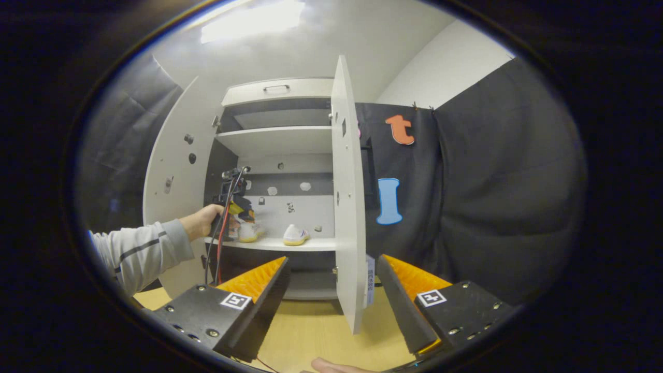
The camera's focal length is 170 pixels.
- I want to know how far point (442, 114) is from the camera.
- ~93.8 cm
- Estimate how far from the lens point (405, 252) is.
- ~92.1 cm
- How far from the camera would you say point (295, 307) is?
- ~47.5 cm
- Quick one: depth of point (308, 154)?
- ~82.4 cm
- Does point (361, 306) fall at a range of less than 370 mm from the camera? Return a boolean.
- true
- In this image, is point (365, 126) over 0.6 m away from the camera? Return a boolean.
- true
